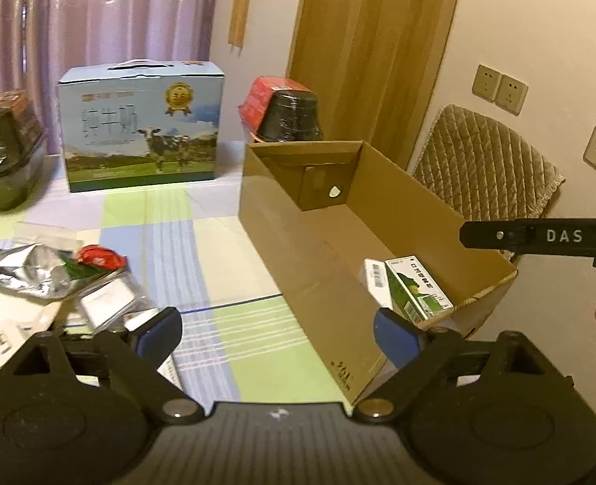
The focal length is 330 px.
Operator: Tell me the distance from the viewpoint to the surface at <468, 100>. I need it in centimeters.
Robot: ~80.9cm
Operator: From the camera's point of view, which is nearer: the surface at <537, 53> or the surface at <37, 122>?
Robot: the surface at <37, 122>
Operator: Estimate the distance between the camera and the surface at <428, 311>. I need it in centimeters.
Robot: ~39.7cm
